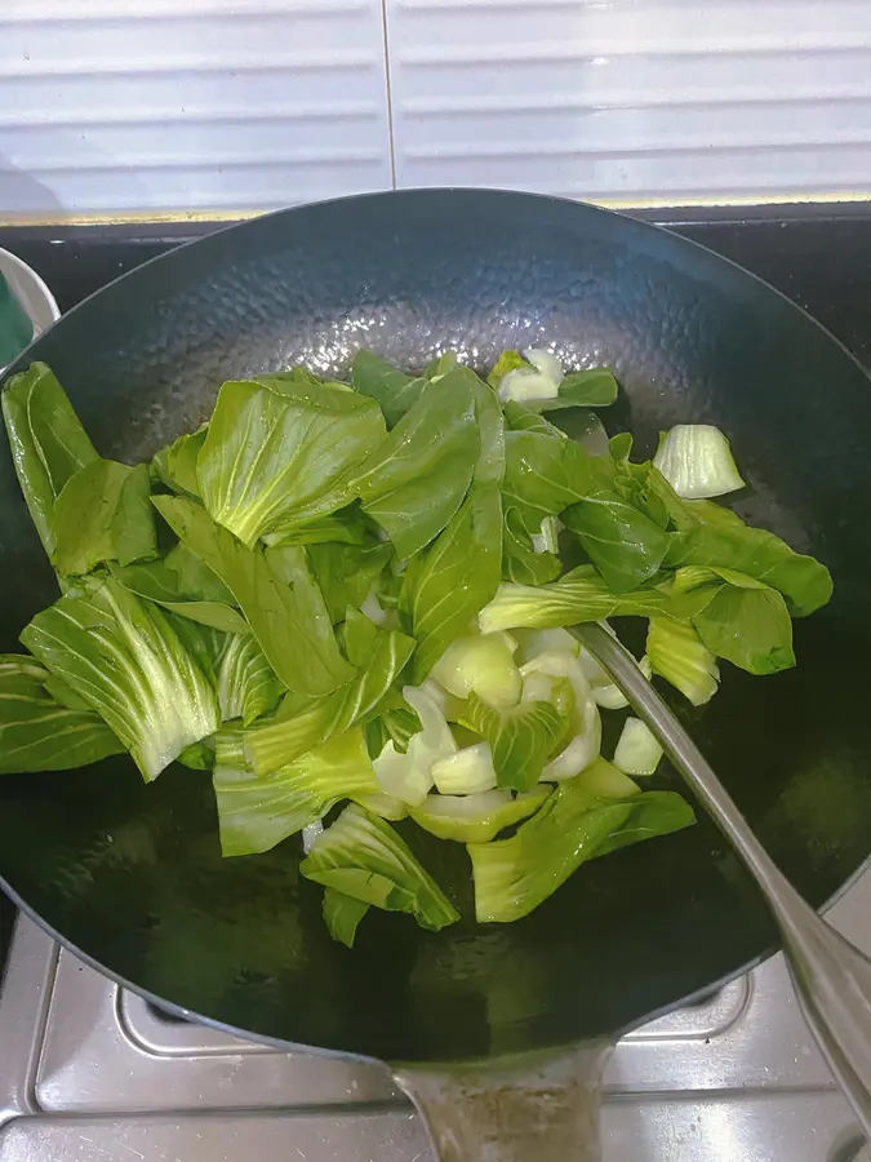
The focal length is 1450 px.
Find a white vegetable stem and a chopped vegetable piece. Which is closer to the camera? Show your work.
White vegetable stem: pixel (697, 461), depth ≈ 54.6 cm
Chopped vegetable piece: pixel (127, 672), depth ≈ 48.2 cm
Depths: 48.2 < 54.6
Answer: chopped vegetable piece
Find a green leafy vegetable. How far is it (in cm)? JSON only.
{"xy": [586, 602], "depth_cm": 50.4}
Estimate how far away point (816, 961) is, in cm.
40.9
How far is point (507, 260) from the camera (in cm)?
57.8
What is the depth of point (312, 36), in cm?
56.0
